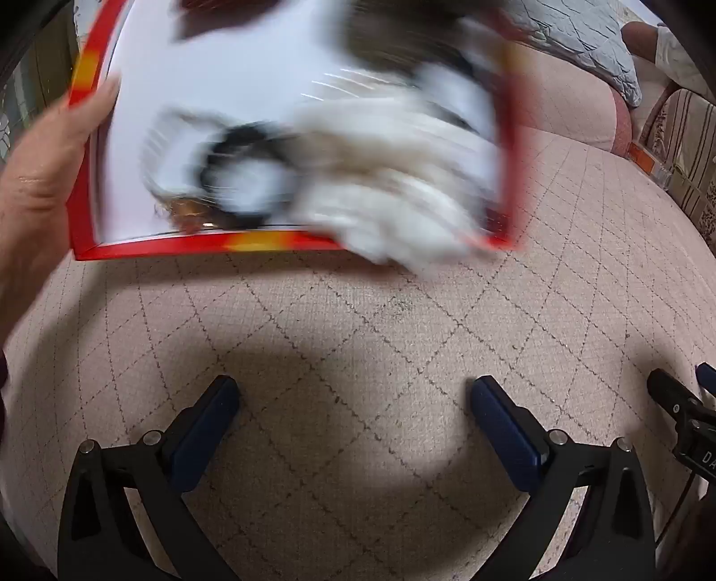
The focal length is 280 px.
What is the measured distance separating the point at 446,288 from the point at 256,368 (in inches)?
4.02

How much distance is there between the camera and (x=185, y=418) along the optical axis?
7.1 centimetres

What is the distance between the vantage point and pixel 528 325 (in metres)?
0.12

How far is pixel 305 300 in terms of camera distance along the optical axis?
137 millimetres

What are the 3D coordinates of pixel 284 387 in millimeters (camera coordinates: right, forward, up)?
(-30, 109, -37)

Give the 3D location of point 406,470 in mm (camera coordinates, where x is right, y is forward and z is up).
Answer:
(18, 86, -63)

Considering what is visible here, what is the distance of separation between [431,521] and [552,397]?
76 millimetres

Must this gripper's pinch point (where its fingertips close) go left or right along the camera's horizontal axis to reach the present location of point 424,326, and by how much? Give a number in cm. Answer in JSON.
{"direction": "right", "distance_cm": 3.2}

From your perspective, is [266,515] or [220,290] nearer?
[266,515]

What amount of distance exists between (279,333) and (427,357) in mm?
69

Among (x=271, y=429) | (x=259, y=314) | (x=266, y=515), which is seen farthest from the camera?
(x=259, y=314)

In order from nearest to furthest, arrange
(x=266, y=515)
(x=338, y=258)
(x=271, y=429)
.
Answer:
(x=266, y=515)
(x=271, y=429)
(x=338, y=258)

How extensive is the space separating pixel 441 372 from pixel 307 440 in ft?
0.20

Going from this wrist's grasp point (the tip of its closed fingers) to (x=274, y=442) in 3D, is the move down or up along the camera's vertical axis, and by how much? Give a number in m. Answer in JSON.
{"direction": "down", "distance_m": 0.021}

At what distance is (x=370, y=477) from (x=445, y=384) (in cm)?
4.9

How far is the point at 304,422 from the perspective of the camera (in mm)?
99

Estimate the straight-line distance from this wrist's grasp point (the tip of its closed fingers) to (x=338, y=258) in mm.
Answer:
63

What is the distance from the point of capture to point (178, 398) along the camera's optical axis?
4.04 inches

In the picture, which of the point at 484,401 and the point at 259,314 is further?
the point at 259,314

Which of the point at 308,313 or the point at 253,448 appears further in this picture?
the point at 308,313

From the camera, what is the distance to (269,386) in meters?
0.11

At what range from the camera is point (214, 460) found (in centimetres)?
8.7

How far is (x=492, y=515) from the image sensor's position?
6.9 centimetres

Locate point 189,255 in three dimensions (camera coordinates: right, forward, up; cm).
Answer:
(-11.5, 16.3, 3.0)

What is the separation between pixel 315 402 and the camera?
105 mm

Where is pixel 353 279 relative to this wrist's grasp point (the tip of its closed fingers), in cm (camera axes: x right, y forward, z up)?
(-0.1, 1.4, 4.5)

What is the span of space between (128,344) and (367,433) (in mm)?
142
